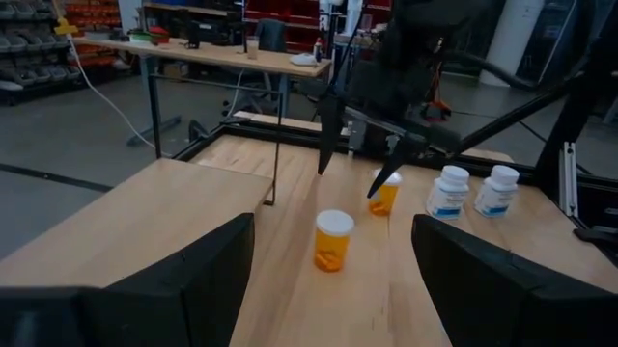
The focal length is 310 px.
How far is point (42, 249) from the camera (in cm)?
31.4
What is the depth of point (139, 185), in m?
0.436
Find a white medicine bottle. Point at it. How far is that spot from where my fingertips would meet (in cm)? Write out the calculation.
Where the fingertips would meet: at (340, 231), depth: about 11.0 cm
White medicine bottle: at (449, 192), depth: about 49.9 cm
Ahead = object depth - fingertip depth = 49.9 - 11.0 = 38.9 cm
Right of the fingertips: about 21.1 cm
Down from the fingertips: about 0.6 cm
Straight-line distance = sqrt(ahead^2 + right^2 + down^2) = sqrt(38.9^2 + 21.1^2 + 0.6^2) = 44.3 cm
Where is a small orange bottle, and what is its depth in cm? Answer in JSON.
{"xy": [382, 199], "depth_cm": 50.4}
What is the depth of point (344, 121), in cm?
36.8
